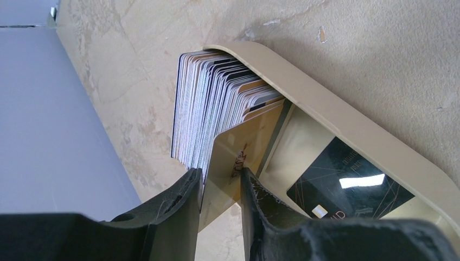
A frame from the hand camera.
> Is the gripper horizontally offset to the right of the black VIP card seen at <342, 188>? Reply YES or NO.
NO.
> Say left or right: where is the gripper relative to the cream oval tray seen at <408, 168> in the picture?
Left.
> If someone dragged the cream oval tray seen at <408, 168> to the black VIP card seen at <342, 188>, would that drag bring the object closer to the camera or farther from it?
Farther.
